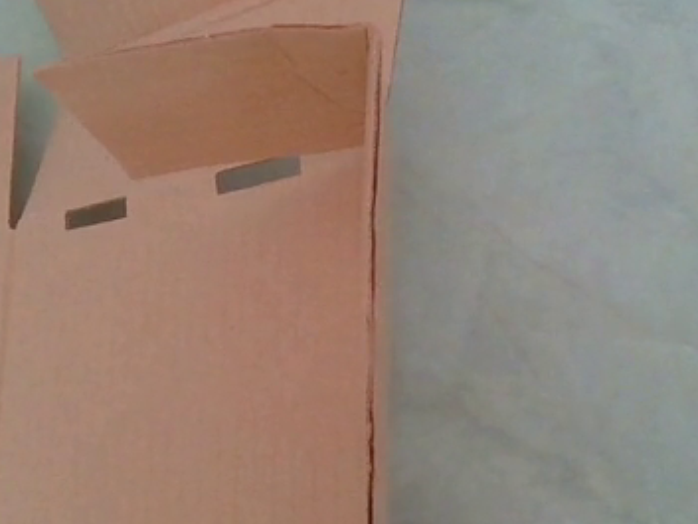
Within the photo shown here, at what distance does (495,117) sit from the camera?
0.205m

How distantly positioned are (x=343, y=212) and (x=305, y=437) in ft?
0.161

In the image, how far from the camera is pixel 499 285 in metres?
0.189

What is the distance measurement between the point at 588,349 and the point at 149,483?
0.344 feet

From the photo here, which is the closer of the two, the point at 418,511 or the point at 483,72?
the point at 418,511

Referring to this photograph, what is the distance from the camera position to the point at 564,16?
214 mm

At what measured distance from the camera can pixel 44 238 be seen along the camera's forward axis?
18.5cm

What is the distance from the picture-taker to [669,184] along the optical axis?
0.196 meters

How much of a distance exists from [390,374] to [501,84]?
0.083 m

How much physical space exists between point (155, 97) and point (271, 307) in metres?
0.049

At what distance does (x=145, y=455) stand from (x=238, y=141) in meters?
0.071

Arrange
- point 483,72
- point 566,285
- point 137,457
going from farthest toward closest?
point 483,72, point 566,285, point 137,457

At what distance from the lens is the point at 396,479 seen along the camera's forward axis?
17.5 cm

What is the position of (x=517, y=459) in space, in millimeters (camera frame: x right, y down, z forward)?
(39, 46, 175)

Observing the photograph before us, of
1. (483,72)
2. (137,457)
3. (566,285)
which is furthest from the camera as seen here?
(483,72)

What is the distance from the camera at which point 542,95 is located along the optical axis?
0.676ft

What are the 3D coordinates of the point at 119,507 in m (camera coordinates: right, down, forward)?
(-0.049, 0.052, 0.161)

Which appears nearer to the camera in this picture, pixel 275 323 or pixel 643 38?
pixel 275 323

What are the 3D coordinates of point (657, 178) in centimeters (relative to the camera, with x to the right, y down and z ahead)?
(7.7, -2.1, 19.6)

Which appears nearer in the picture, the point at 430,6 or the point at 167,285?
the point at 167,285

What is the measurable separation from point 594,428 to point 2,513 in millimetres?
134

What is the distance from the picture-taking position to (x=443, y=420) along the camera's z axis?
179mm

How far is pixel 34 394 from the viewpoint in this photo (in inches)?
6.80
